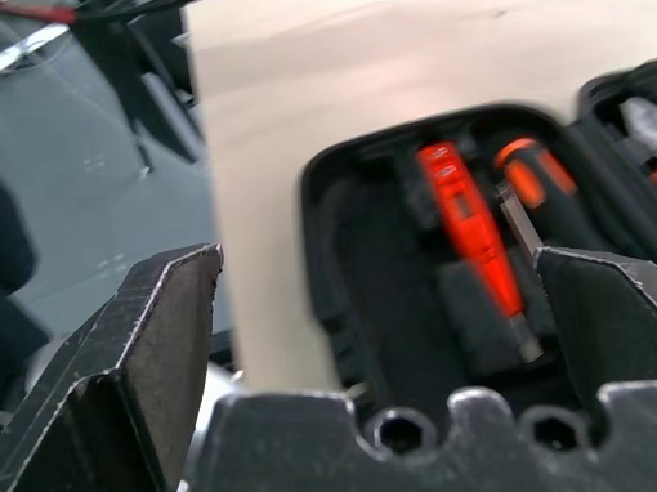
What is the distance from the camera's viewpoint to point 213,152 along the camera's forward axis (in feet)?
1.106

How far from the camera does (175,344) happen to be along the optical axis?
7.5cm

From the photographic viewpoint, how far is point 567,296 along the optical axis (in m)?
0.089

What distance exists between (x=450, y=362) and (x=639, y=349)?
0.140 m

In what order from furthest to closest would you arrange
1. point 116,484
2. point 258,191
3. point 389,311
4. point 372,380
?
1. point 258,191
2. point 389,311
3. point 372,380
4. point 116,484

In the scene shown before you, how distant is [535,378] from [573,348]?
0.363 feet

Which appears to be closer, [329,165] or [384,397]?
[384,397]

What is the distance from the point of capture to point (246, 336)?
240mm

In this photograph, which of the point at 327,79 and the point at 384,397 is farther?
the point at 327,79

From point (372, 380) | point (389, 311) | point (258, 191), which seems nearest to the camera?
point (372, 380)

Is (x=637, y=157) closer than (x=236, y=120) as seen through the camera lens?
Yes

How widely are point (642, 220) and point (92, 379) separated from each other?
8.52 inches

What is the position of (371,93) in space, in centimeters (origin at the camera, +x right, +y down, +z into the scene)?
(2.9, -10.3, 34.4)

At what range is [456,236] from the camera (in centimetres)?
22.7

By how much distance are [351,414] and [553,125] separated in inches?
9.60

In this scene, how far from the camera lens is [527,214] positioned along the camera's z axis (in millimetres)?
231

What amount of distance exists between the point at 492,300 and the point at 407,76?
0.200 meters

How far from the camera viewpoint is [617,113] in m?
0.263

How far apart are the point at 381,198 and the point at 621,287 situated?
7.76 inches

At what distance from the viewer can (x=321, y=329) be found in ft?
0.668

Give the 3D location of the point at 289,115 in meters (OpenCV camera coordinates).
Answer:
(-0.026, -0.088, 0.346)

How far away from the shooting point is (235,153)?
331 mm

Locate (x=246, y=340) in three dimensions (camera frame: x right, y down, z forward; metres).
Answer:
(-0.037, 0.043, 0.239)
